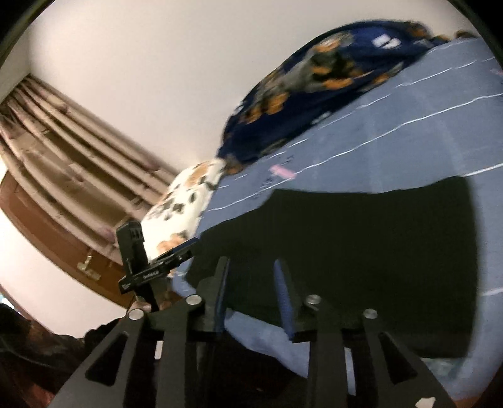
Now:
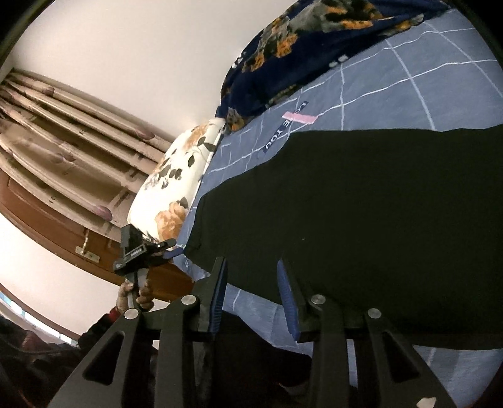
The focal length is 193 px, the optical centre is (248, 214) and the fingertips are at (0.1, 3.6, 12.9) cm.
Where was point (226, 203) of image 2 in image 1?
[221, 242]
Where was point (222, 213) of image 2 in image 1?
[217, 250]
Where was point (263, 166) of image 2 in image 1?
[253, 213]
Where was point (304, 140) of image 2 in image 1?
[283, 197]
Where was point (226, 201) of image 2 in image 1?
[221, 240]
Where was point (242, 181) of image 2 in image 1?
[236, 223]
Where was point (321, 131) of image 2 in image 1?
[295, 191]
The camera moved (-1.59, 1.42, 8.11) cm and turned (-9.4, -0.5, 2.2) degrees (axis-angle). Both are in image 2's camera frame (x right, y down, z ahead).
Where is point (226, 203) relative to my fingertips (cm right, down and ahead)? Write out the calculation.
Same point in image 1: (221, 242)
Lens distortion: small
Corrected for the turn = (221, 242) rotated by (9.4, 0.5, -2.2) degrees = (223, 211)
Shift in y = 211 - 203 = 8 px, too small to triangulate
Estimated depth: about 35.6 cm
Right of the camera = (x - centre x) * depth / focal length = (226 - 248) * 35.6 / 193 = -4.1 cm
Down from the camera = (y - centre y) * depth / focal length = (203 - 214) * 35.6 / 193 = -2.0 cm
Offset = (right, down, depth) - fingertips = (-4.1, -2.0, 35.6) - (0.1, 3.6, 12.9) = (-4.2, -5.6, 22.7) cm
Between the fingers? no
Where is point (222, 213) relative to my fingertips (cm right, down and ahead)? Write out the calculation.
Same point in image 1: (217, 250)
Lens distortion: small
Corrected for the turn = (217, 250) rotated by (9.4, 0.5, -2.2) degrees = (220, 219)
Shift in y = 219 - 213 = 6 px, too small to triangulate
Estimated depth: about 35.6 cm
Right of the camera: about -4.9 cm
Down from the camera: about 0.0 cm
Offset = (right, down, depth) - fingertips = (-4.9, 0.0, 35.6) - (0.1, 3.6, 12.9) = (-5.0, -3.6, 22.7) cm
Between the fingers? no
